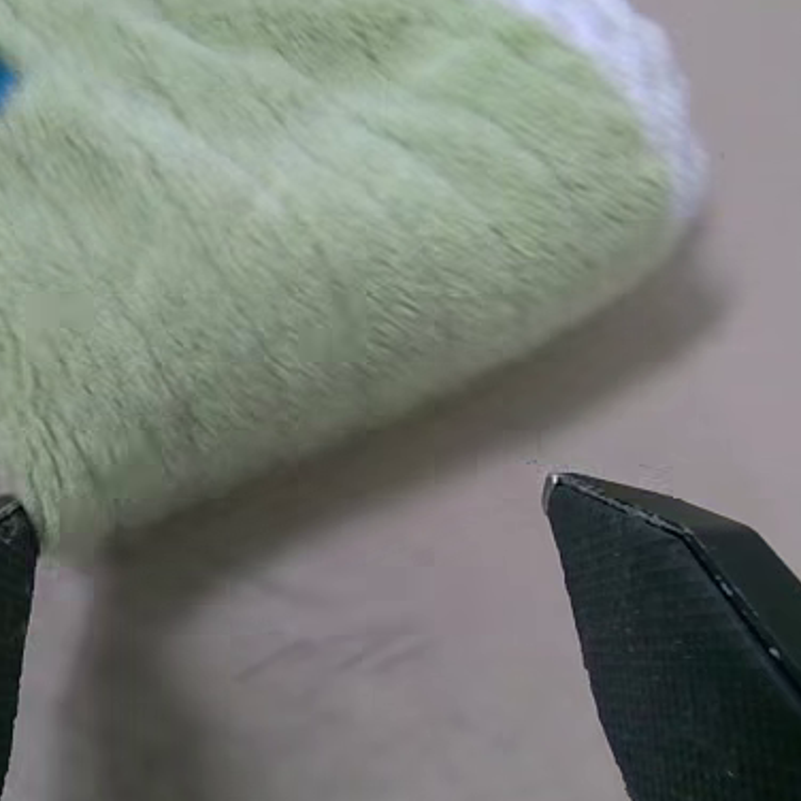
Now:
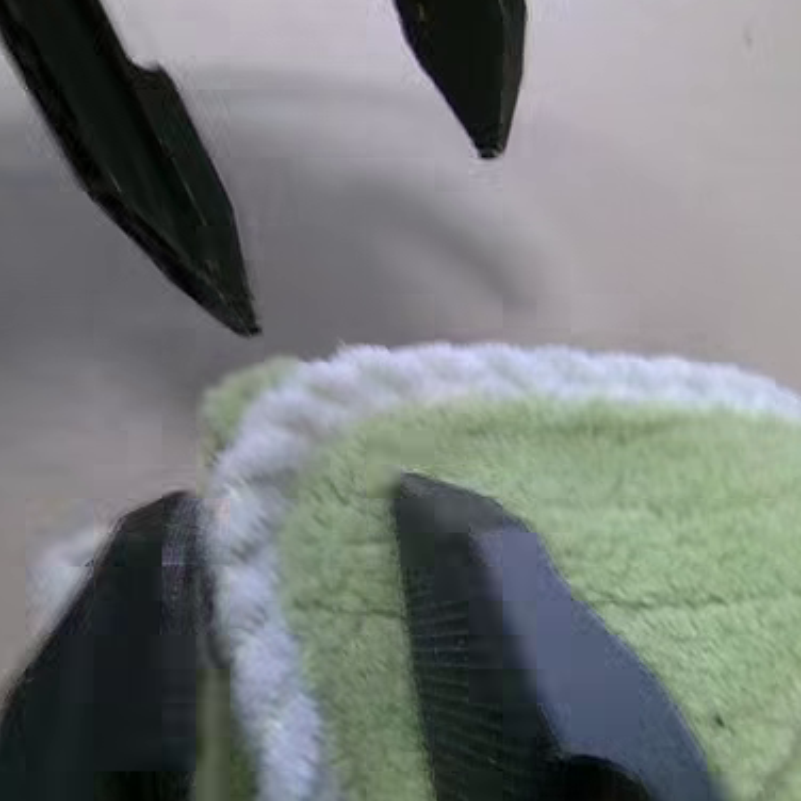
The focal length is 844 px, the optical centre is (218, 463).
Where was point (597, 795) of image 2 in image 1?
on the gripper
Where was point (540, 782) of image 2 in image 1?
on the gripper
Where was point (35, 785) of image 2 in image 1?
on the gripper
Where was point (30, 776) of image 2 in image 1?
on the gripper
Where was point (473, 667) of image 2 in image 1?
on the gripper
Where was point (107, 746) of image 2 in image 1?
on the gripper
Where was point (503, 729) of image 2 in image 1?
on the gripper
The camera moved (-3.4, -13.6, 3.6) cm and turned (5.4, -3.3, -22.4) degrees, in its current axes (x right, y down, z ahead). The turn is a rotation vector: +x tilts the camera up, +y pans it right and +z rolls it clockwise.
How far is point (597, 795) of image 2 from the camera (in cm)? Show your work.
Same point in image 1: it moves with the camera, so can't triangulate
Depth by eye ≈ 5.8 cm
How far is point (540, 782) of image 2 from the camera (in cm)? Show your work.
Same point in image 1: it moves with the camera, so can't triangulate
Depth by eye ≈ 5.9 cm
